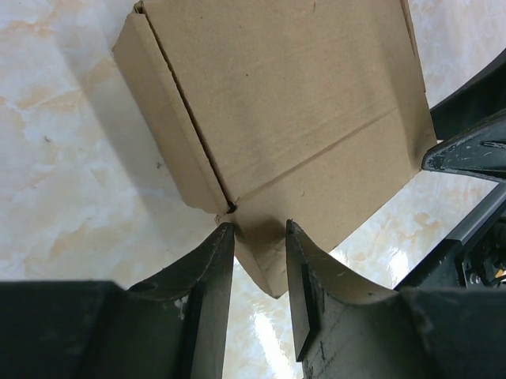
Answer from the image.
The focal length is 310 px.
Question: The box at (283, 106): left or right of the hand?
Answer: Right for the box at (283, 106).

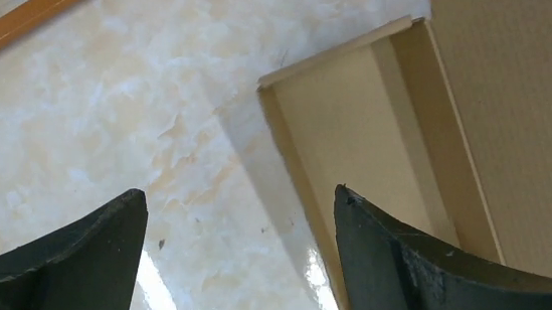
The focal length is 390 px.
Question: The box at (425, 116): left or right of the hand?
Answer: Right for the box at (425, 116).

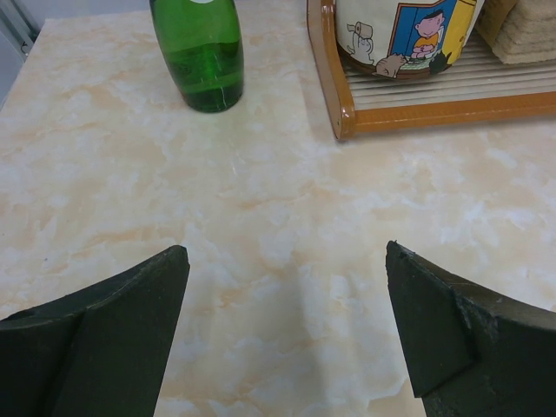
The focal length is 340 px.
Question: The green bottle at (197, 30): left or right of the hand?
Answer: Left for the green bottle at (197, 30).

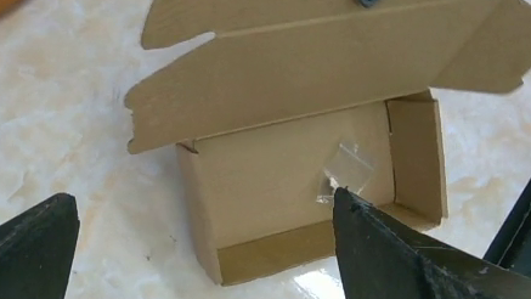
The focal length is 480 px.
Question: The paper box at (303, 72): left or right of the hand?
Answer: Right for the paper box at (303, 72).

